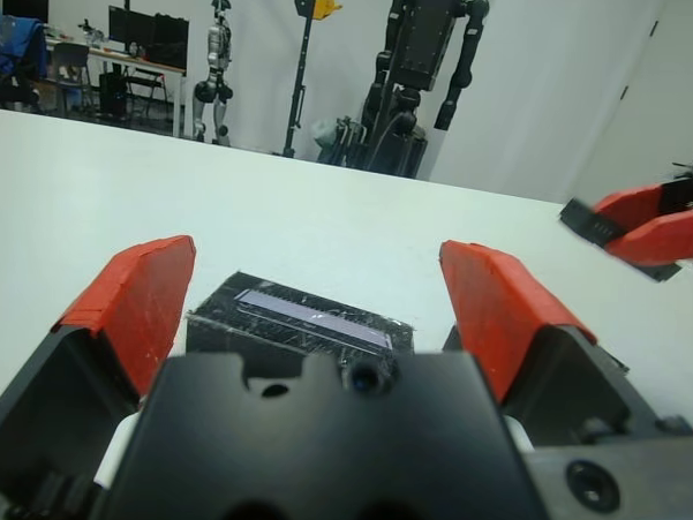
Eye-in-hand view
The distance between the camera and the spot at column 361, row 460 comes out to 41 millimetres.
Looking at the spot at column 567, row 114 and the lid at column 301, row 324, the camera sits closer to the lid at column 301, row 324.
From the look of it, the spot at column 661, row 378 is 259 millimetres from the camera.
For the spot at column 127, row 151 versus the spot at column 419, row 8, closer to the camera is the spot at column 127, row 151.
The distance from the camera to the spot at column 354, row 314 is 193 millimetres.
